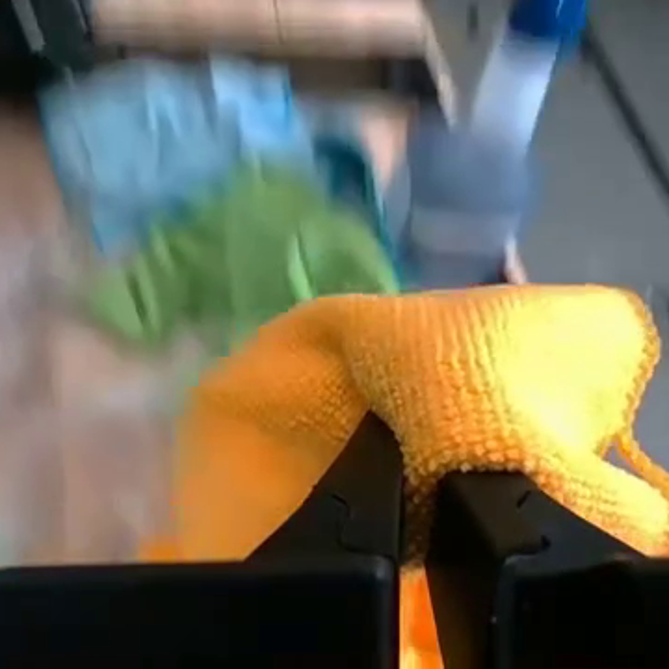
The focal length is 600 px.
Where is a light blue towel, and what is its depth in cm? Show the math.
Pixel: (158, 123)
Edges: (59, 181), (293, 94)
Apparent size = √((293 − 59)² + (181 − 94)²) = 250 px
Physical size ≈ 20.2 cm
Depth = focal length × physical size / apparent size = 600 × 20.2 / 250 = 48.5 cm
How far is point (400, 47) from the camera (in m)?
0.61
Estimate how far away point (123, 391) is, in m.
0.40
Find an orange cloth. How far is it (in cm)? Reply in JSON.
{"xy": [502, 370], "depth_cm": 9.4}
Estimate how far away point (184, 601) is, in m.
0.03
